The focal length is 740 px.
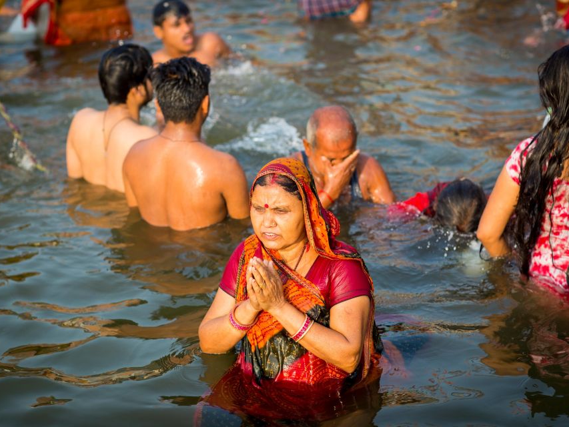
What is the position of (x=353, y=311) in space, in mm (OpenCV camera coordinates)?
(302, 432, 3237)

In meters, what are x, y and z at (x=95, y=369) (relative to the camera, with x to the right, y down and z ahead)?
(-1.04, 0.86, 4.05)

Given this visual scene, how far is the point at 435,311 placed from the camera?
462 cm

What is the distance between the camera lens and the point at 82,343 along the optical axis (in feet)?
14.1

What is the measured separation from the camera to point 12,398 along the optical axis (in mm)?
3763

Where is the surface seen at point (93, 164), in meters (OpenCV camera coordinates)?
(-1.74, -0.45, 6.73)

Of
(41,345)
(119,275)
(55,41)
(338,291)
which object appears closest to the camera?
(338,291)

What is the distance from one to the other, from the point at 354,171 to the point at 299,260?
2.85m

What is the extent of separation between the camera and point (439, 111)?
866 cm

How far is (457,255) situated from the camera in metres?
5.39

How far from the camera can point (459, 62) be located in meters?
10.1

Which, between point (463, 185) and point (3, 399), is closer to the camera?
point (3, 399)

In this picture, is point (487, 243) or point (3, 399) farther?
point (487, 243)

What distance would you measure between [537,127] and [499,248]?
3990 mm

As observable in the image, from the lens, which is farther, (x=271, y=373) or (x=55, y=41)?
(x=55, y=41)

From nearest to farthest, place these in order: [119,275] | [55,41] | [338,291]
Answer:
[338,291]
[119,275]
[55,41]

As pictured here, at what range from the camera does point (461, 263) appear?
5.27 meters

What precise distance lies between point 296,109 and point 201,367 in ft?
17.6

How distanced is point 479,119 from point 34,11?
7370mm

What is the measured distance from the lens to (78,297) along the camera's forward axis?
16.1 feet

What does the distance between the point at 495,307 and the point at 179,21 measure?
223 inches

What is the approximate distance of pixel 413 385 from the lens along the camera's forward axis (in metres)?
3.76

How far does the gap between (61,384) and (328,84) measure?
6615mm
